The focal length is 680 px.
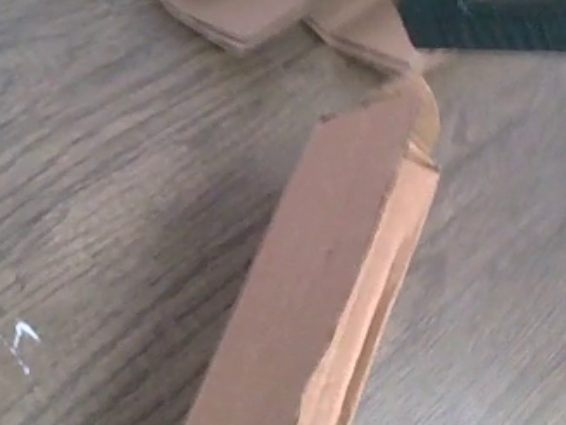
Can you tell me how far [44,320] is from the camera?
0.305 meters

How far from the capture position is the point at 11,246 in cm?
31.5

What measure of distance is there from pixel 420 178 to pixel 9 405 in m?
0.198

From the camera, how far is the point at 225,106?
1.178 feet

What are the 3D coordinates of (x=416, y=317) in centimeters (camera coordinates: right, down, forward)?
(6.7, 5.2, 33.6)

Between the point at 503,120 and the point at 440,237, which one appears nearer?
the point at 440,237

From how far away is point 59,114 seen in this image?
342 millimetres

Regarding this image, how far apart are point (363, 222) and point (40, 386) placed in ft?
0.566

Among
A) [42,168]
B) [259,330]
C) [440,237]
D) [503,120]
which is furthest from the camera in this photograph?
[503,120]

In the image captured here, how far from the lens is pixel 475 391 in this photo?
1.074 ft

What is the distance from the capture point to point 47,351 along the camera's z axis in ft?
0.987

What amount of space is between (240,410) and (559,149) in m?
0.270

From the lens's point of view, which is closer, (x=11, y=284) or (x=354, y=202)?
(x=354, y=202)

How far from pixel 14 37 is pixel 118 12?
0.179 feet

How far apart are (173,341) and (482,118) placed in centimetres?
21.2

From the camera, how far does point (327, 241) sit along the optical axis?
0.714ft

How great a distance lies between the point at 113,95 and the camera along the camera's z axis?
0.350 metres

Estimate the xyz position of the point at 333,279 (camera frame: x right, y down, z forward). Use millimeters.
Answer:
(16, 20, 205)

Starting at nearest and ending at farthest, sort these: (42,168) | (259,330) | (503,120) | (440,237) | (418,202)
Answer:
(259,330) → (418,202) → (42,168) → (440,237) → (503,120)

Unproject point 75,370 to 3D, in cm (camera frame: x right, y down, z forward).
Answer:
(-9.2, 7.0, 30.0)

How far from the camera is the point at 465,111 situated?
0.384m

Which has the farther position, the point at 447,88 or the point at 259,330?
the point at 447,88

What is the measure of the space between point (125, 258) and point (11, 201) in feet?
0.198
